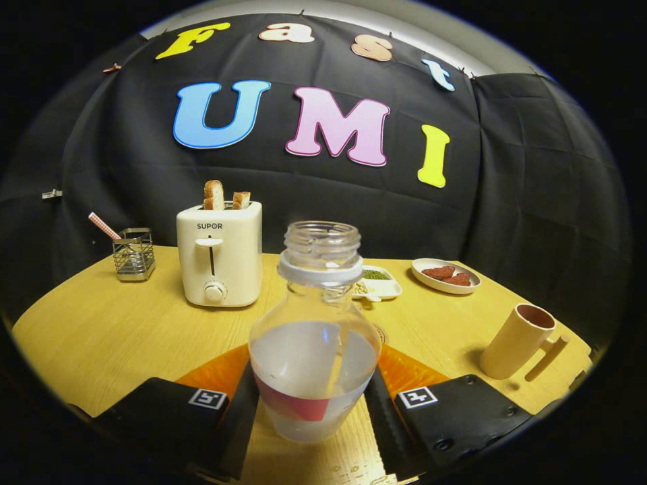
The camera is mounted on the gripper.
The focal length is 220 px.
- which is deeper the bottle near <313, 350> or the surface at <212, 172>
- the surface at <212, 172>
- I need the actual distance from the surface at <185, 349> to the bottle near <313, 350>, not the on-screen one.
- 8.1 inches
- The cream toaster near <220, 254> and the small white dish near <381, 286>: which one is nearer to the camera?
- the cream toaster
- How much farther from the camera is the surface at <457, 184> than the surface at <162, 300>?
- 22.2 inches
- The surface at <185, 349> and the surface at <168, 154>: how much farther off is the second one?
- 11.7 inches
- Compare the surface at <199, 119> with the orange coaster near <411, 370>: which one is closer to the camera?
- the orange coaster near <411, 370>
